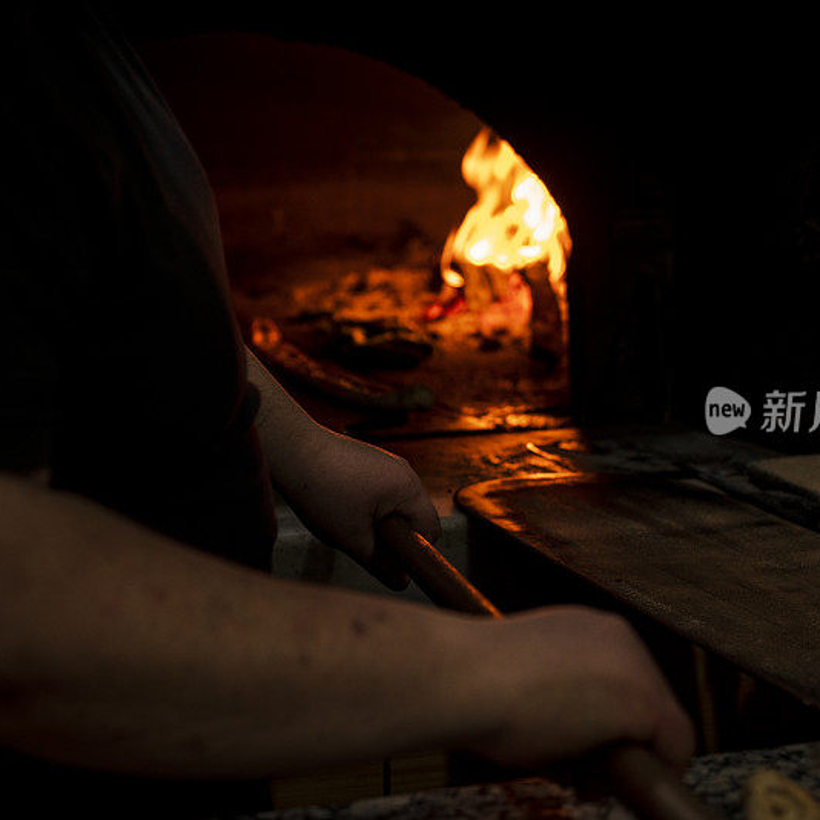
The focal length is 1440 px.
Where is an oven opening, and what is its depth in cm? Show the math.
Location: (378, 238)
Endpoints: (197, 36), (547, 426)
Size in the image = √((547 − 197)² + (426 − 36)²) = 524 px
Actual size ≈ 75.0 cm
Distance from the camera = focal length × actual size ÷ size in the image = 1440 × 75.0 ÷ 524 = 206.1 cm
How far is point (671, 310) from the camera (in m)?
1.27
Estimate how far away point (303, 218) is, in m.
2.12
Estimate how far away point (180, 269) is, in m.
0.64
